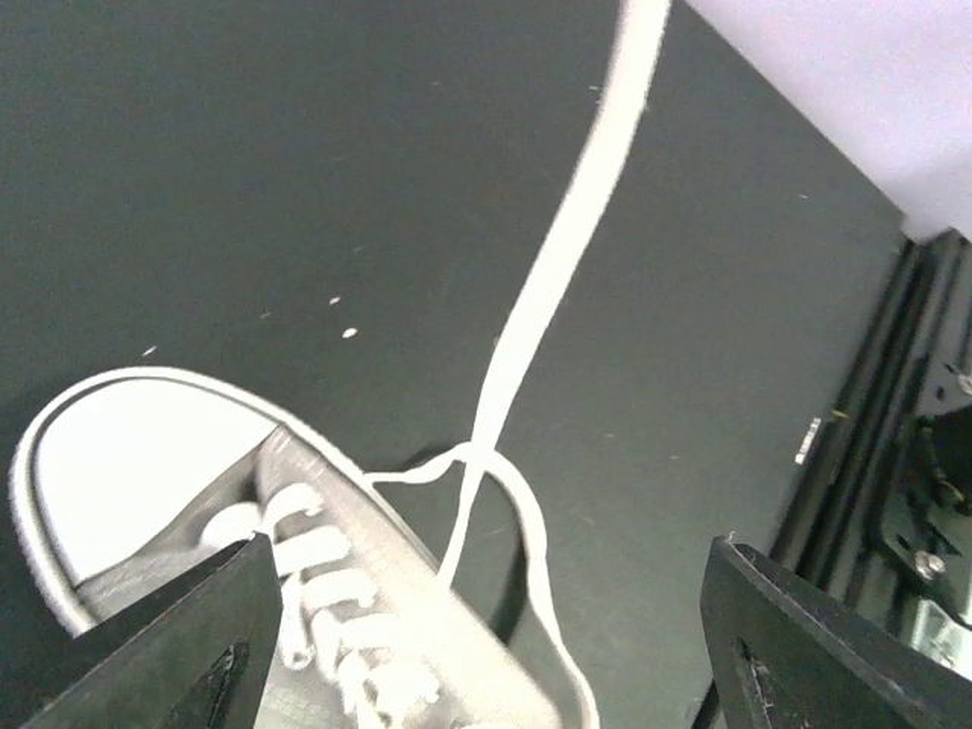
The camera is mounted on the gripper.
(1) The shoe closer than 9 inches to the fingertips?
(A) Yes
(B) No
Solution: (A)
